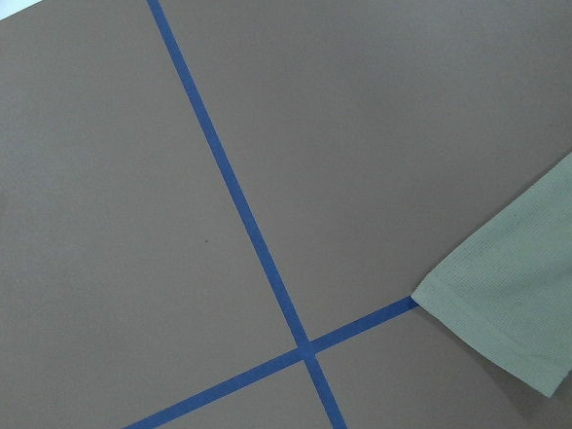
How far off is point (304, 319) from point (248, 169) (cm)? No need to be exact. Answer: 13 cm
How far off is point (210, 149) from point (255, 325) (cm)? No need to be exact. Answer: 15 cm
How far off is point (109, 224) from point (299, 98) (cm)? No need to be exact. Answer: 19 cm
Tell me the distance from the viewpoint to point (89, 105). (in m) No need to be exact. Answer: 0.41 m
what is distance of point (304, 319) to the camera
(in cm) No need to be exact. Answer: 36 cm
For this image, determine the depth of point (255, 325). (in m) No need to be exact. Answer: 0.36 m
